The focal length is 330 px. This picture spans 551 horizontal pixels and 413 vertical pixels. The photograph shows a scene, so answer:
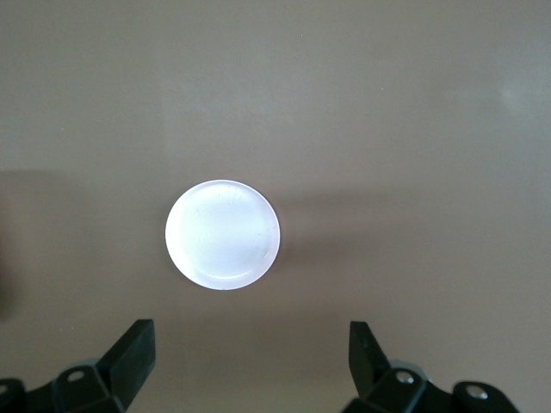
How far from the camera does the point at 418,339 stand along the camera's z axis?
23.77 inches

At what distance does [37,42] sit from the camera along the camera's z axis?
1.621 ft

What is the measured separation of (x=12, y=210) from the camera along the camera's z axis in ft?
1.766

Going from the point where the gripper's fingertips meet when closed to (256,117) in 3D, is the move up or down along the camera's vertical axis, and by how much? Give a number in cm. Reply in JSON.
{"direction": "up", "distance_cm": 20.2}

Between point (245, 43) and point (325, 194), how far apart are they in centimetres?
26.6

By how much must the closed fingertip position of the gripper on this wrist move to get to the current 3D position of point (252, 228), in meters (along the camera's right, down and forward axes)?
(-0.031, -0.026, 0.391)

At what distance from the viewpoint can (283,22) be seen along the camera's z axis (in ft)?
1.639

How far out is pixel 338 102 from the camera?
52.4 centimetres

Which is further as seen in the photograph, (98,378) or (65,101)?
(65,101)

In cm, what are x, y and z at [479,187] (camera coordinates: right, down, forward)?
(33.9, -3.5, 55.6)

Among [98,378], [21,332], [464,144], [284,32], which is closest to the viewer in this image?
[98,378]

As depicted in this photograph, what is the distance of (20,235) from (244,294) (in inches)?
15.12

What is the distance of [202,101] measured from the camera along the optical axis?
0.517 meters

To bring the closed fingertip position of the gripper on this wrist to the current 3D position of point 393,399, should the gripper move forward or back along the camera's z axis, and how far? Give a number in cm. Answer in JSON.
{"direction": "back", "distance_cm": 6.9}

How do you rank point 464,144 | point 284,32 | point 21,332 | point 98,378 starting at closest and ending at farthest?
1. point 98,378
2. point 284,32
3. point 464,144
4. point 21,332

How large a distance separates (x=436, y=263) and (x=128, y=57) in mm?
604

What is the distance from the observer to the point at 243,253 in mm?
561

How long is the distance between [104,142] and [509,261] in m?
0.712

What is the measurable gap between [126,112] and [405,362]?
0.647 m

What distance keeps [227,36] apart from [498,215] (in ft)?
1.752

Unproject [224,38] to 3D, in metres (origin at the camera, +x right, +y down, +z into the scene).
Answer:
(-0.081, -0.257, 0.501)

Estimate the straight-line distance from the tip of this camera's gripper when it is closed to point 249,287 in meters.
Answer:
0.421

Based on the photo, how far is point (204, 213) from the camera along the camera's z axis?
54.8cm

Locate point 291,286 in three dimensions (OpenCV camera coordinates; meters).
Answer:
(0.024, 0.137, 0.577)

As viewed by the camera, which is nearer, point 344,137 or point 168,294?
point 344,137

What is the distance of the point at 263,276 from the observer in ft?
1.878
